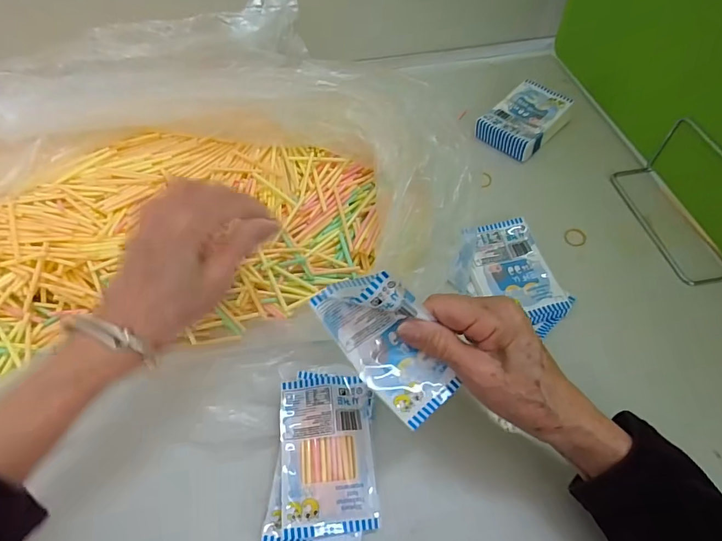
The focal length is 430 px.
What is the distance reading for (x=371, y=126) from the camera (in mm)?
415

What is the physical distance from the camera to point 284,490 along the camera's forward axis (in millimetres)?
298

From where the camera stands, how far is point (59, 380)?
212 mm

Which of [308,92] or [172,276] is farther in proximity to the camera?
[308,92]

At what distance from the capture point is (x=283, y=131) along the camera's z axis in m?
0.448

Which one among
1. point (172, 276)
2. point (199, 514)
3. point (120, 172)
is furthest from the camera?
point (120, 172)

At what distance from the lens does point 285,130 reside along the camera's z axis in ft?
1.466

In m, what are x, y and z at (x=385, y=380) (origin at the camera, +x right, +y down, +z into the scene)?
(0.015, 0.070, 0.276)

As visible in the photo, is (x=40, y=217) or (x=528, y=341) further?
(x=40, y=217)

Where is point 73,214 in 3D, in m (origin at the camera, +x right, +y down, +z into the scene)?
(-0.250, -0.048, 0.378)

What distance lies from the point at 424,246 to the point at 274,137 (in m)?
0.211

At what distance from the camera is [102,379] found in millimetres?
220

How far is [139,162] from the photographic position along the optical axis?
42.3 cm

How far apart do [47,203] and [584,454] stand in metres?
0.456

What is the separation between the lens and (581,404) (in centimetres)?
25.7

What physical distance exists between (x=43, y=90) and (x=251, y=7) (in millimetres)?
239

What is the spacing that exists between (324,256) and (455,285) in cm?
12.3

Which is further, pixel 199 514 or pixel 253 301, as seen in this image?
pixel 253 301

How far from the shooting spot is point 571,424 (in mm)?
248

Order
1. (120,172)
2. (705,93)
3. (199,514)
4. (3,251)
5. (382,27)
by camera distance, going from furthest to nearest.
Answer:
1. (382,27)
2. (705,93)
3. (120,172)
4. (3,251)
5. (199,514)

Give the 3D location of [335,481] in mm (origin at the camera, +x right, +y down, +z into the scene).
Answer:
(-18, 147, 303)

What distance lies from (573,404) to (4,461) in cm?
29.2

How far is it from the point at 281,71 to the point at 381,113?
0.339ft
